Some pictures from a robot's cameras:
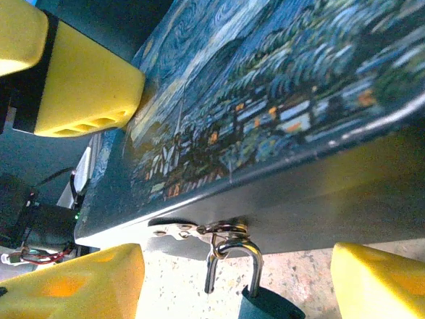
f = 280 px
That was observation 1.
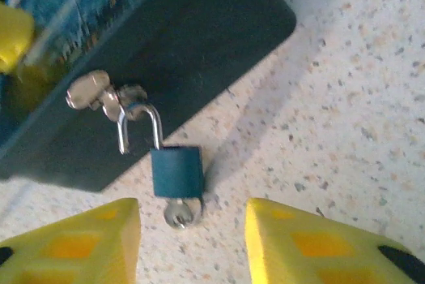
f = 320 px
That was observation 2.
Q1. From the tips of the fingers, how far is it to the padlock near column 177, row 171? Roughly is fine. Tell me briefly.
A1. The gap is 2 inches.

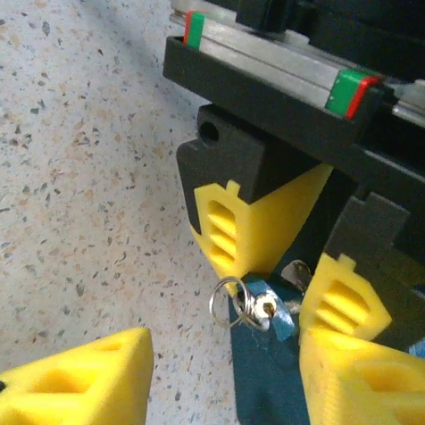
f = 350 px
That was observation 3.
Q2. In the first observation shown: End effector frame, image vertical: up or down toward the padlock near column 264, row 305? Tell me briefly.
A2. Down, in the camera frame.

